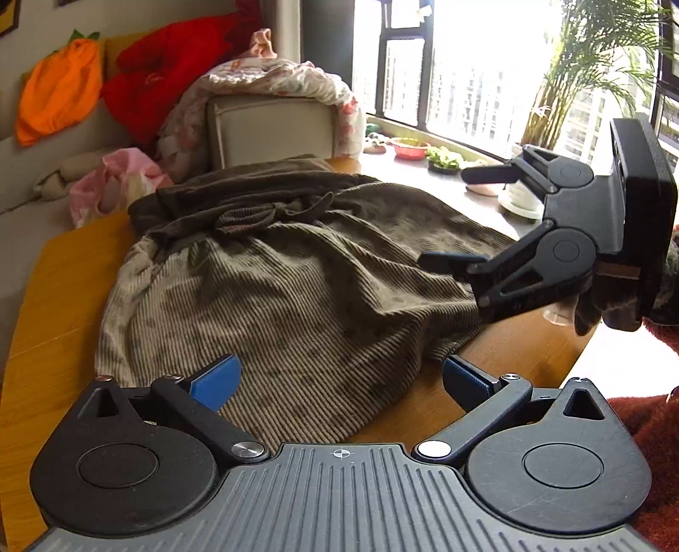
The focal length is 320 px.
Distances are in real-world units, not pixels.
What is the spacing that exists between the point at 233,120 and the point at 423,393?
20.96 inches

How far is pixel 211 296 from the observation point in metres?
0.248

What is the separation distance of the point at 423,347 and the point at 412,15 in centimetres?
324.0

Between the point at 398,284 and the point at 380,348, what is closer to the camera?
the point at 380,348

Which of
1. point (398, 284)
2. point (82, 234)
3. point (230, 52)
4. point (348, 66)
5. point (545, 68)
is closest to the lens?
point (398, 284)

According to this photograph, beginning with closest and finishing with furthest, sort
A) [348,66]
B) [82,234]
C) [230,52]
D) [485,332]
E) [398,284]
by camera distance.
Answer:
1. [485,332]
2. [398,284]
3. [82,234]
4. [230,52]
5. [348,66]

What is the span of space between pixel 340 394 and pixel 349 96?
558 millimetres

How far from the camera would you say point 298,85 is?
19.15 inches

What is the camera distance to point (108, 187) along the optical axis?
19.65 inches

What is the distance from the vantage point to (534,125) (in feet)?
4.554

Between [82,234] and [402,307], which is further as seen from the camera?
[82,234]

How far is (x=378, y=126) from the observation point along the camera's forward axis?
9.898ft

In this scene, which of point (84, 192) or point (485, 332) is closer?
point (485, 332)

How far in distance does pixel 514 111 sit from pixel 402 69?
4.286 feet

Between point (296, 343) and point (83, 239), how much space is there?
1.258 ft

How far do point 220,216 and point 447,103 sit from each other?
277.7 cm

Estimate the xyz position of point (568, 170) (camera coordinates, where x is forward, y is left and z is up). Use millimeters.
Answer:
(200, -186, 90)

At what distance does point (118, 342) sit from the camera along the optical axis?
19.9 cm

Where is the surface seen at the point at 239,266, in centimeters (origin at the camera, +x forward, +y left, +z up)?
(27.3, 9.0, 1.4)

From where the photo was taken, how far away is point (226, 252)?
11.76 inches

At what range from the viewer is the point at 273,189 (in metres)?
0.371

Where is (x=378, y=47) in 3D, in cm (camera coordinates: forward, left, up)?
(274.7, -40.1, 251.9)

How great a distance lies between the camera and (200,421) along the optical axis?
6.7 centimetres
